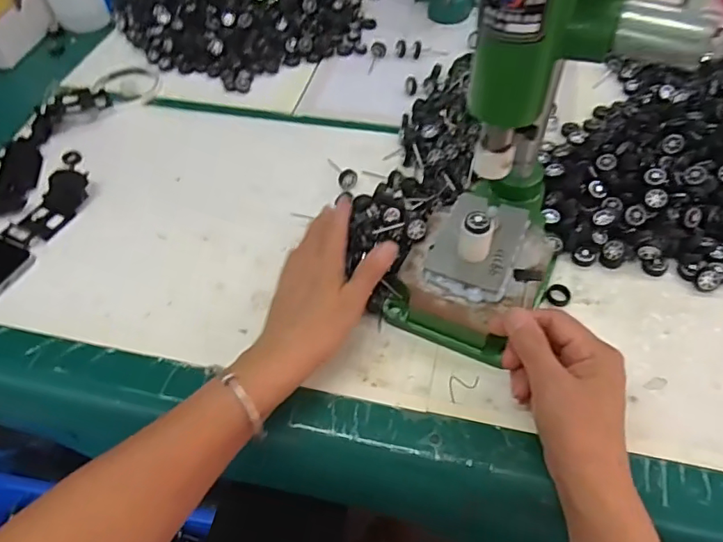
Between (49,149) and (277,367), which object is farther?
(49,149)

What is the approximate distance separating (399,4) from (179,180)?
43.1cm

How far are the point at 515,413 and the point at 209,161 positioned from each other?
413 millimetres

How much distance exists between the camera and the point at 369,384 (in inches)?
16.05

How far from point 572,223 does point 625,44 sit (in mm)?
217

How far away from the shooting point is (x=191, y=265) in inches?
19.41

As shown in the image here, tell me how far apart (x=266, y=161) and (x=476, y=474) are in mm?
453

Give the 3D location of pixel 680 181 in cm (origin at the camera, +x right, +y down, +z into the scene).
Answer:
(28.2, -7.8, 47.0)

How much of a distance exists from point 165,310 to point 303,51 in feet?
1.31

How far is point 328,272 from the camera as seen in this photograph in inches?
16.34

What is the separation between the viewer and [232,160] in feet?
1.91

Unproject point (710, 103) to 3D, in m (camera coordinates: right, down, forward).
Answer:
(0.338, -0.162, 0.520)

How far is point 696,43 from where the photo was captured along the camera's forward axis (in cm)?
26.6

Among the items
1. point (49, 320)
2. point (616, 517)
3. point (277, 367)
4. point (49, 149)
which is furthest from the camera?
point (49, 149)

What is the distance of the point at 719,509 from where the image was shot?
341mm

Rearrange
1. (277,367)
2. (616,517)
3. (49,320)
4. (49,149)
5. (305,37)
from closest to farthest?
(616,517) < (277,367) < (49,320) < (49,149) < (305,37)

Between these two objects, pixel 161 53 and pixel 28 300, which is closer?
pixel 28 300

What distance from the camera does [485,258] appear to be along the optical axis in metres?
0.43

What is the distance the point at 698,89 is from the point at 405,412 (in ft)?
1.51

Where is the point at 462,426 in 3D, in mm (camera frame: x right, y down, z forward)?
(74, 115, 385)

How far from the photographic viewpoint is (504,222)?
0.45m

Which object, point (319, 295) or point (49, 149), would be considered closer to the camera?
point (319, 295)

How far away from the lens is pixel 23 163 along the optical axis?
0.59 metres
